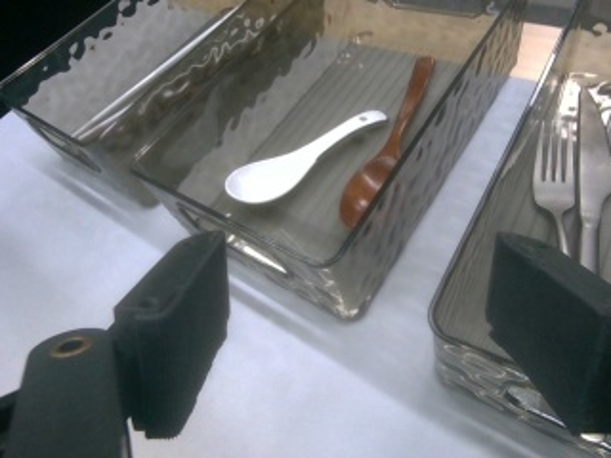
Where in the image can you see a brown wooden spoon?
[384,161]

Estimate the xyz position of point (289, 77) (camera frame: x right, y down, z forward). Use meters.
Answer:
(-0.013, -0.127, 0.349)

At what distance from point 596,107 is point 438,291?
22.0 cm

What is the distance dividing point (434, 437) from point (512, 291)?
0.482ft

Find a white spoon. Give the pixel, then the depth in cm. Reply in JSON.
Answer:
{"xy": [298, 172], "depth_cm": 30.0}

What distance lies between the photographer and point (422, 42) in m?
0.360

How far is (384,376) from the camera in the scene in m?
0.225

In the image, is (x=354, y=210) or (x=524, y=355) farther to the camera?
(x=354, y=210)

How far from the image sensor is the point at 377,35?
0.382 m

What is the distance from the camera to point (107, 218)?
348 mm

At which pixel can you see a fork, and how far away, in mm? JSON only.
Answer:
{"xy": [554, 182], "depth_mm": 258}

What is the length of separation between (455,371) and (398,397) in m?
0.045

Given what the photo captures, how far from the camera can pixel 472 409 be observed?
0.206 metres

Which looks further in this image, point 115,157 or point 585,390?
point 115,157

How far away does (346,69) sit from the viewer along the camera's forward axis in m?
0.372

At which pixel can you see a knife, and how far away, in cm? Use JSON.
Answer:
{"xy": [596, 172], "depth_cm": 25.3}

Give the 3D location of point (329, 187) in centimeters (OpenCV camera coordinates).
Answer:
(1.8, -3.0, 30.3)

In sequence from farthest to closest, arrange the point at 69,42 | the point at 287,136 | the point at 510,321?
1. the point at 69,42
2. the point at 287,136
3. the point at 510,321

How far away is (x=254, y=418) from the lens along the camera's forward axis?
0.231 m

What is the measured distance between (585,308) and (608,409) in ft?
0.058

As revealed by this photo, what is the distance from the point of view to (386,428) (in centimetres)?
21.1
